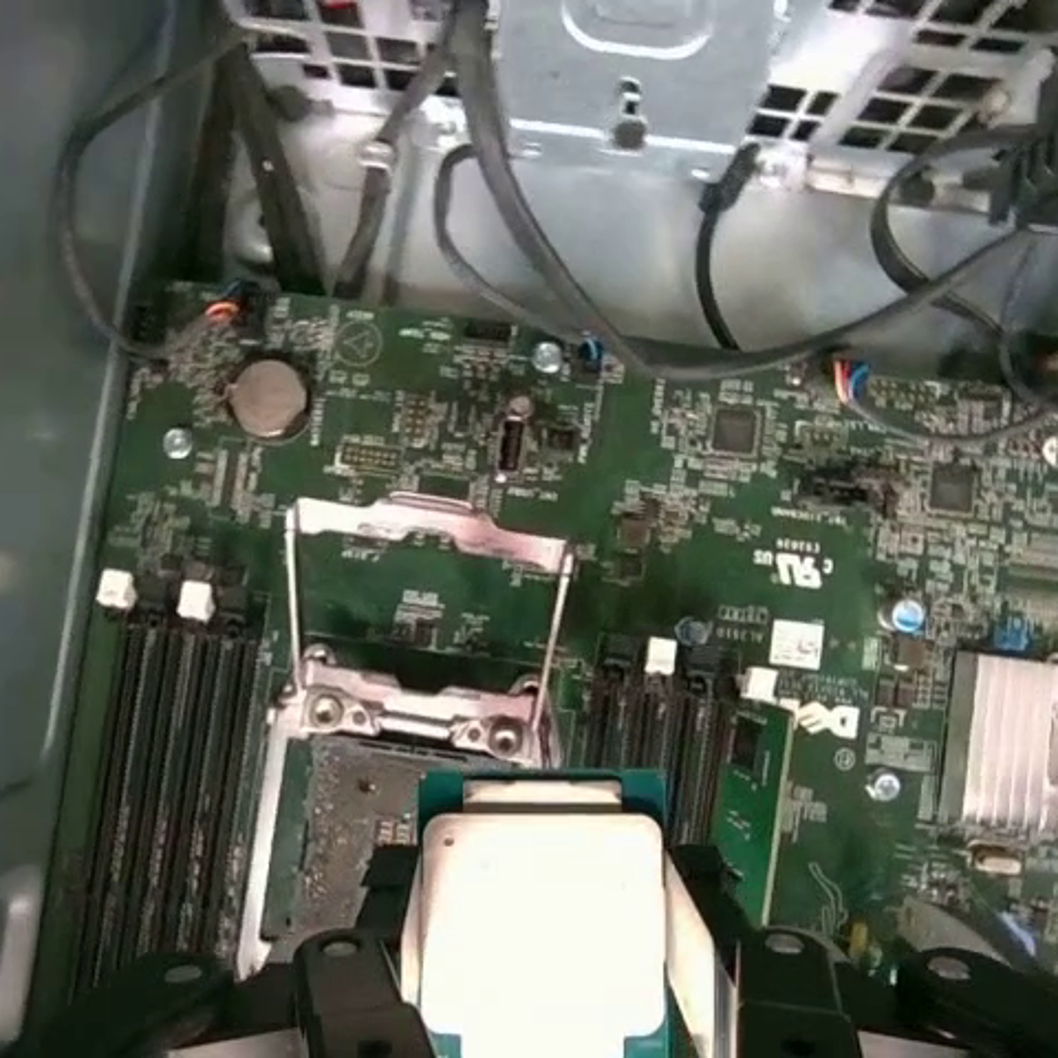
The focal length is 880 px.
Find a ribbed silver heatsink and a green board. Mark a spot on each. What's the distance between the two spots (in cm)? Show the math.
Ribbed silver heatsink: pixel (1050, 739), depth ≈ 21.4 cm
Green board: pixel (677, 486), depth ≈ 23.0 cm
Difference in the image plane ≈ 11.0 cm
Depth difference = 23.0 − 21.4 = 1.6 cm
Distance = √(difference in the image plane² + depth difference²) = √(11.0² + 1.6²) = 11.1 cm
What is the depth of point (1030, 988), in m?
0.101
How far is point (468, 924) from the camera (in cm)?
15.1
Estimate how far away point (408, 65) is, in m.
0.230
